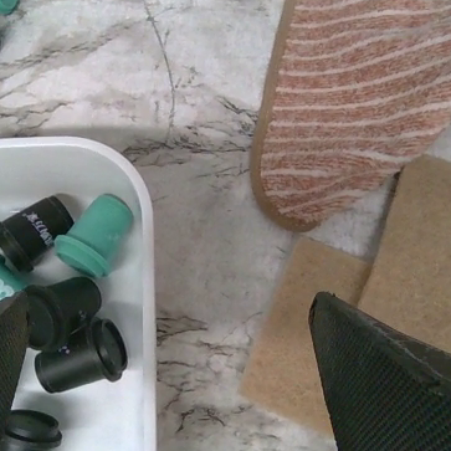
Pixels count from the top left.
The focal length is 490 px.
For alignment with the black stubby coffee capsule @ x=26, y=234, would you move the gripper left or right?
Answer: Left, as far as I can tell.
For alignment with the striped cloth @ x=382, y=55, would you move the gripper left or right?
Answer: Right, as far as I can tell.
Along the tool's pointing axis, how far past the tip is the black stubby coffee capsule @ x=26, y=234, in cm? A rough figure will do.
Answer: 10 centimetres.
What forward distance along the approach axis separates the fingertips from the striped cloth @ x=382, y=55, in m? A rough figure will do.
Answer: The striped cloth @ x=382, y=55: 0.19 metres.
